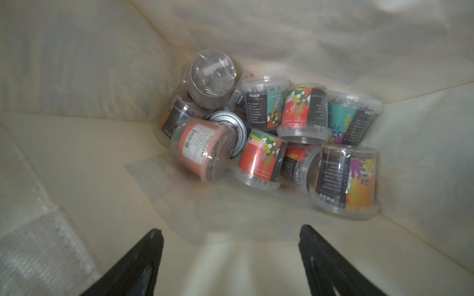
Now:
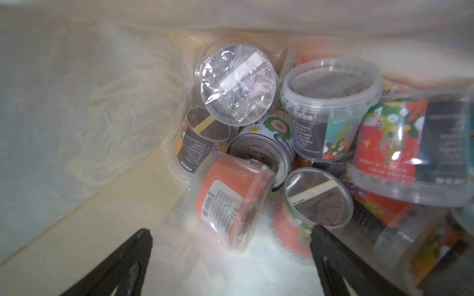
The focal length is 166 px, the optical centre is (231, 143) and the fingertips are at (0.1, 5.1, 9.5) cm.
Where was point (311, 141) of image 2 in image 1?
[260, 114]
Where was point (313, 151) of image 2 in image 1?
[262, 121]
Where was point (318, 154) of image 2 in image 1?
[265, 123]
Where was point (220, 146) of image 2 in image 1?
[198, 117]
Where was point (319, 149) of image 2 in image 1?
[265, 119]
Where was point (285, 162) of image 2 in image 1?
[243, 133]
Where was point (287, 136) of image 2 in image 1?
[245, 119]
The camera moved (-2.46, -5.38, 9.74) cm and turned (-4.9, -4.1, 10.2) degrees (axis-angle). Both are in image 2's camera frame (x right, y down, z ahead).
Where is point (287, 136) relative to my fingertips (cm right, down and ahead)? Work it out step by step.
In image 1: (245, 119)
Lens distortion: small
Without the rotation = (245, 119) rotated by (4.9, 4.1, -10.2) degrees = (251, 101)
Parallax in x = 251 - 287 = -36 px
Pixels from centre = 251 - 231 = 20 px
Depth = (focal length * move right - pixels from centre * move ahead) / parallax = (166 * (-2.46) - 20 * 9.74) / (-36) = (-408.36 - 194.8) / (-36) = -603.16 / (-36) = 16.8 cm
Right of the camera = (x - centre x) * depth / focal length = (287 - 231) * 16.8 / 166 = 5.7 cm
Down from the camera = (y - centre y) * depth / focal length = (136 - 143) * 16.8 / 166 = -0.7 cm
Offset = (right, down, depth) - fingertips = (5.7, -0.7, 16.8) - (0.1, 5.1, 9.5) = (5.6, -5.8, 7.3) cm
Between the fingers? no
